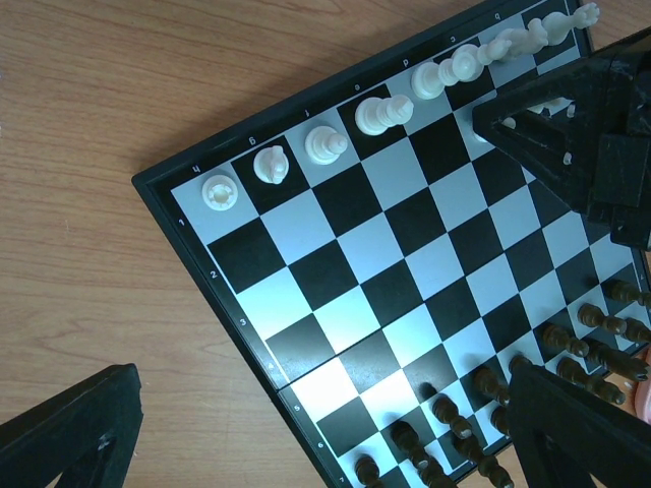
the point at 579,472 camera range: 8 centimetres.
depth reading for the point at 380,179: 22 centimetres.
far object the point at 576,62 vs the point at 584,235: The point at 584,235.
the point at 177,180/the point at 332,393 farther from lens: The point at 332,393.
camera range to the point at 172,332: 23 centimetres.
